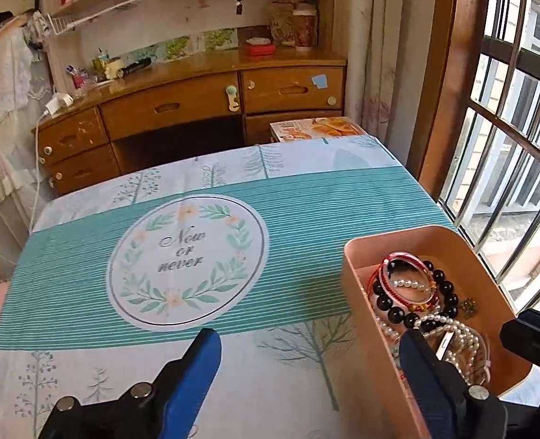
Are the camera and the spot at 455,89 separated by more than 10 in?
Yes
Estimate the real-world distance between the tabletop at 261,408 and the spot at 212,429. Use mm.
That's roughly 44 mm.
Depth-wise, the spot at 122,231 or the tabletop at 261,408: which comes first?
The tabletop at 261,408, it seems.
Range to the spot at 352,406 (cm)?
Approximately 18.0 cm.
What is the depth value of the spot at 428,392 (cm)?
I'd say 6.8 cm.
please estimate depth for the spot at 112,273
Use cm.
About 30.7 cm from the camera.
